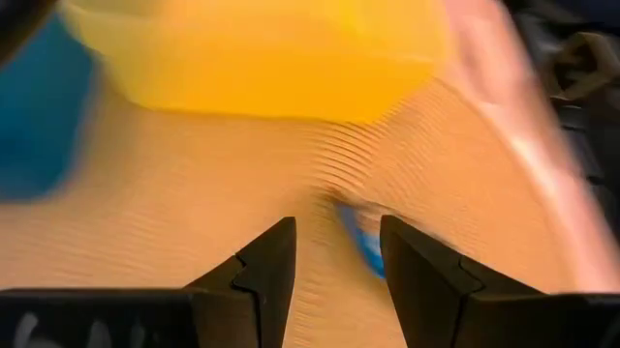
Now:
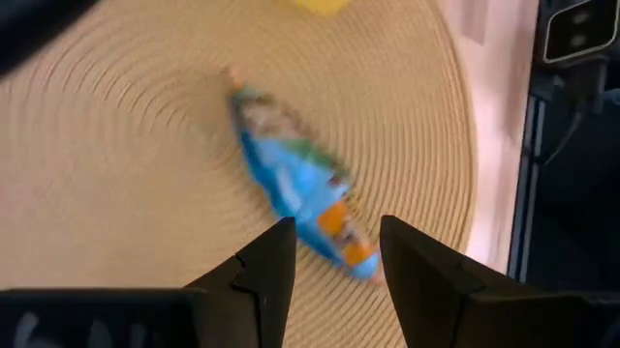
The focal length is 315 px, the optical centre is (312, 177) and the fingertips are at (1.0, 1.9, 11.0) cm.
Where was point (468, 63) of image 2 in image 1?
[495, 120]
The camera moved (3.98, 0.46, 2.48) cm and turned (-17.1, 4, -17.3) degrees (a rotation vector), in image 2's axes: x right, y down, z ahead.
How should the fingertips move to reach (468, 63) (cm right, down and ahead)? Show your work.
In image 1: (495, 120)
Lens distortion: small
With the camera's turn undone = (495, 120) rotated by (17.1, -4, 17.3) degrees = (502, 79)
Shift in x = 502 - 468 = 34 px
Pixels from centre = 502 - 312 = 190 px
Depth = (focal length * move right - pixels from centre * move ahead) / shift = (315 * 3.98 - 190 * 2.48) / 34 = (1253.7 - 471.2) / 34 = 782.5 / 34 = 23.0 cm
Right of the camera ≈ 11.6 cm
Down from the camera ≈ -8.4 cm
From the fingertips = (right, down, depth) - fingertips = (11.6, -8.4, 23.0) - (1.0, 1.9, 11.0) = (10.6, -10.3, 12.0) cm
Between the fingers? no
